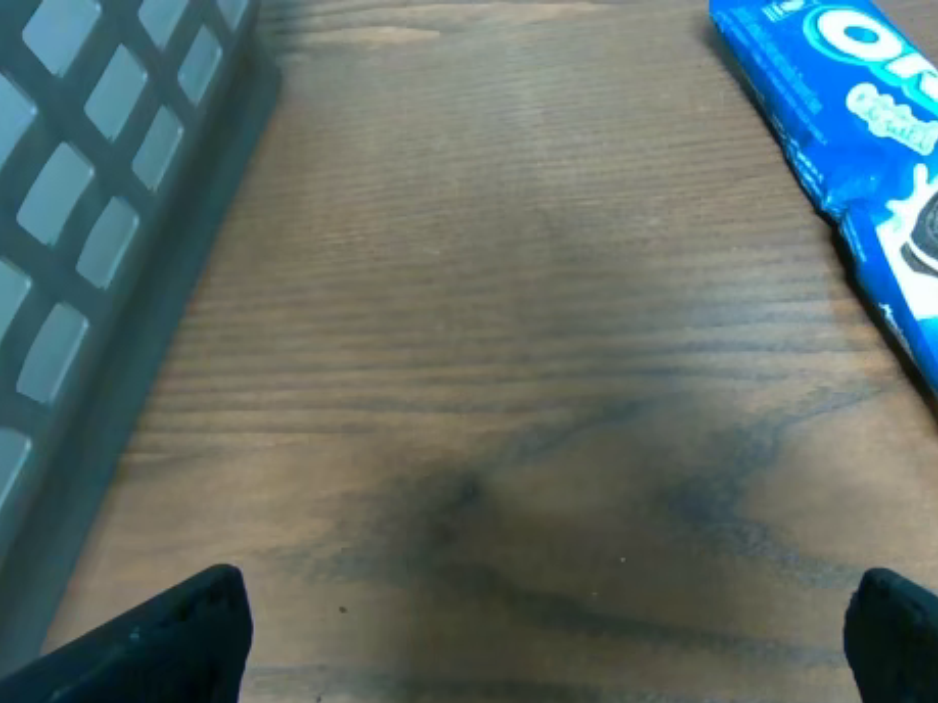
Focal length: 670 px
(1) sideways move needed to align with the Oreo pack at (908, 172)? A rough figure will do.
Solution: Right: 11 centimeters.
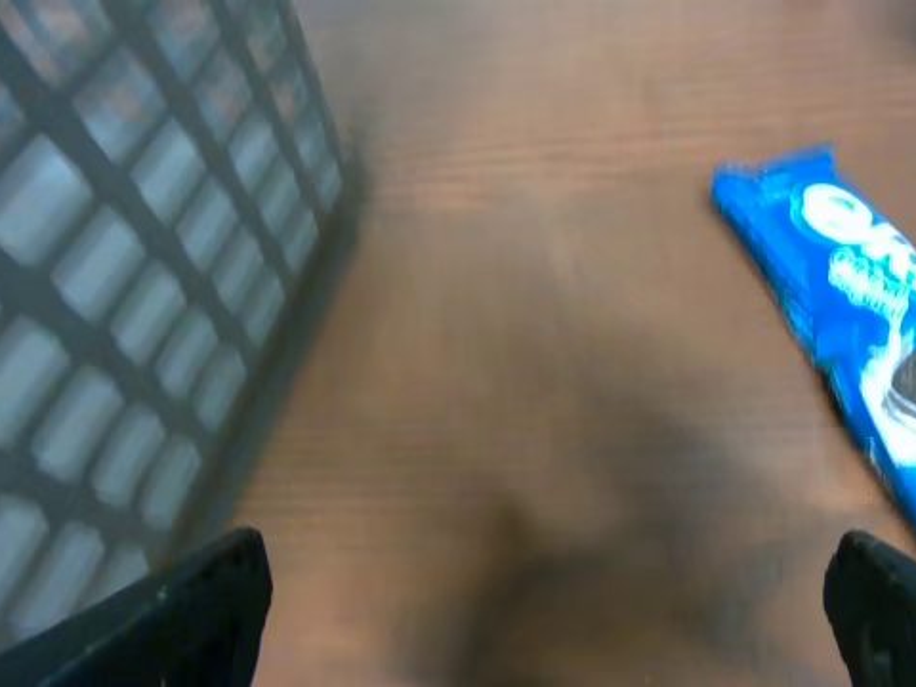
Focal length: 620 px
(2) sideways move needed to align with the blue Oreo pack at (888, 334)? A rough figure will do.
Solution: Right: 12 centimeters.
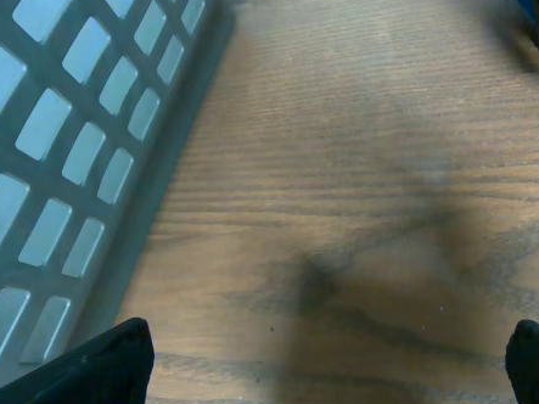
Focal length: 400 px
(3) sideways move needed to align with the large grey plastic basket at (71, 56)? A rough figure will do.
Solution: Left: 10 centimeters.
